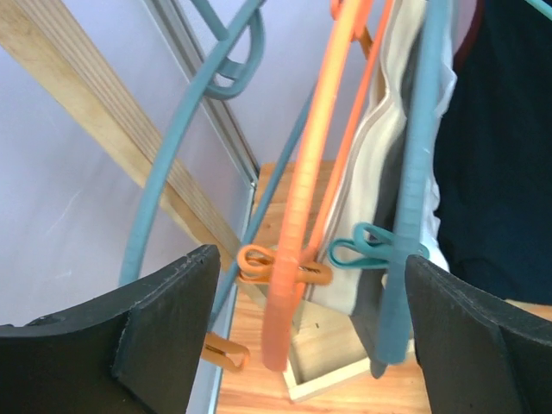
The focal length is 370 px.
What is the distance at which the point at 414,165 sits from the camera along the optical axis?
152 mm

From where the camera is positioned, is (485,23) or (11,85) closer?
(11,85)

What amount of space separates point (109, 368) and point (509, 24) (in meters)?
0.46

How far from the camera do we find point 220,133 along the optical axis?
694mm

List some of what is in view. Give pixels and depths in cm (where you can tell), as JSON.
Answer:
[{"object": "teal hanger", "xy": [410, 191]}, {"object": "orange hanger", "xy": [307, 207]}, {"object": "teal clip", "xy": [367, 249], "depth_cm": 19.6}, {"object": "pale brief", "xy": [373, 191], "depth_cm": 25.7}, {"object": "orange clip", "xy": [311, 273], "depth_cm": 21.9}]

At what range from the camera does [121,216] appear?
438 millimetres

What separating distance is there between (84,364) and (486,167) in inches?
21.42

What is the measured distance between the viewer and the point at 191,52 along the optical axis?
0.56 m

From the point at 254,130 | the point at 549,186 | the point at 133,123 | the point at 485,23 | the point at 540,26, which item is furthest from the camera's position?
the point at 254,130

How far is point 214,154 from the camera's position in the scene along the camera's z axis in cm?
67.4

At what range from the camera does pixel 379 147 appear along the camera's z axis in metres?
0.27

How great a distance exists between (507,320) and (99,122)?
0.650 ft

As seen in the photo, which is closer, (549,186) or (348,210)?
(348,210)

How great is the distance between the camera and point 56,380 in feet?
0.20

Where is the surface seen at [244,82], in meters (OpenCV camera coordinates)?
(-0.017, -0.068, 0.207)

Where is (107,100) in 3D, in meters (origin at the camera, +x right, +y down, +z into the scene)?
(-0.084, -0.054, 0.197)

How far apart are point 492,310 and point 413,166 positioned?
0.265 ft

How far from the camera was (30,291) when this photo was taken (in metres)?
0.33
